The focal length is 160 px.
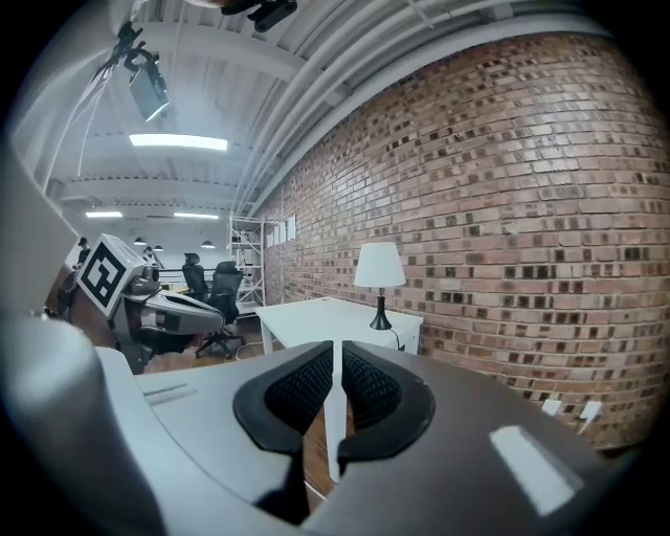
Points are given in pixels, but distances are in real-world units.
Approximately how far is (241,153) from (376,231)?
9.277 ft

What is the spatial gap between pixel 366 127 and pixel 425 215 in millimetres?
860

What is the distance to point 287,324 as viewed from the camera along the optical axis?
72.5 centimetres

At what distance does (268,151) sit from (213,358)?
2624 millimetres

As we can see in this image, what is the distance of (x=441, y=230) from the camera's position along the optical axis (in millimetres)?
674

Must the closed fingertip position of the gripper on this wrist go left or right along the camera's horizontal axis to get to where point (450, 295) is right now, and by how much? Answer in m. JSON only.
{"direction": "right", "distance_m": 0.540}

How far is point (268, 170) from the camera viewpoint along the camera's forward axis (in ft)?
7.732

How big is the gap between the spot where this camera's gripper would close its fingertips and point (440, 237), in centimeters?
78.6

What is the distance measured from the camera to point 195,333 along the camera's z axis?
0.145m

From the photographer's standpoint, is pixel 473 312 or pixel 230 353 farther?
pixel 230 353

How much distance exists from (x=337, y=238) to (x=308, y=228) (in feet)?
1.557

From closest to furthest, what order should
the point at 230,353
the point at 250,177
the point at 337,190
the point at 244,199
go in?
the point at 337,190 → the point at 230,353 → the point at 250,177 → the point at 244,199

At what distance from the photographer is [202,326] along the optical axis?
0.505 feet

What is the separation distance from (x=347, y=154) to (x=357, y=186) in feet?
1.161

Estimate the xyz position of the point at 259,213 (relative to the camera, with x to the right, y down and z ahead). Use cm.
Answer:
(-173.1, -114.4, 321.8)

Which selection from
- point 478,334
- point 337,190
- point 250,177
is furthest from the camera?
point 250,177

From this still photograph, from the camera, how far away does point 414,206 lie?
30.41 inches

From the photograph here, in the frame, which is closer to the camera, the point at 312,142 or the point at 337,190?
the point at 337,190

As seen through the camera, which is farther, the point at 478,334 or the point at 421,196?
the point at 421,196

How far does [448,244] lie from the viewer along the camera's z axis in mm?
651

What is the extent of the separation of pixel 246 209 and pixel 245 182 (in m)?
1.627

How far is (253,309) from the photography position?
9.130 ft

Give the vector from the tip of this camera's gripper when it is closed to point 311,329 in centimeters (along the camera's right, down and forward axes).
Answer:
(-10.6, 23.3, 55.8)

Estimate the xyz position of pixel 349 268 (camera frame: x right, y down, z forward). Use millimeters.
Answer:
(88, 29, 1156)

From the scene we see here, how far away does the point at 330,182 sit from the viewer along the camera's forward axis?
130.4 centimetres

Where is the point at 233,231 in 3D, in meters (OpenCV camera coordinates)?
(-1.807, -0.573, 2.462)

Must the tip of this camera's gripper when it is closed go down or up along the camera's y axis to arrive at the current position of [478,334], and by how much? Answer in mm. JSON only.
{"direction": "down", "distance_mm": 260}
